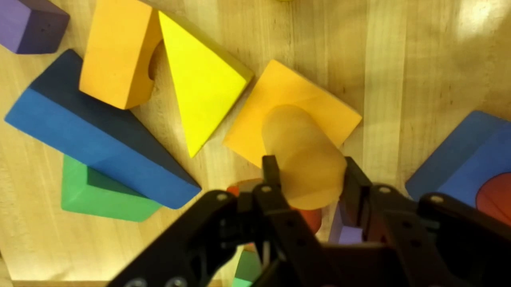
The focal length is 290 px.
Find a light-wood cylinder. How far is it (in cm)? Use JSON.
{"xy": [311, 162], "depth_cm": 14.5}
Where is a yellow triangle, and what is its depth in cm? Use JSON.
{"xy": [212, 78], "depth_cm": 19.6}
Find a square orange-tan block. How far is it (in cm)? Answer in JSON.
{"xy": [282, 88], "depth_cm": 20.7}
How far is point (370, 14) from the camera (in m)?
0.20
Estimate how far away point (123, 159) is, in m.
0.23
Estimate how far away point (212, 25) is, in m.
0.22
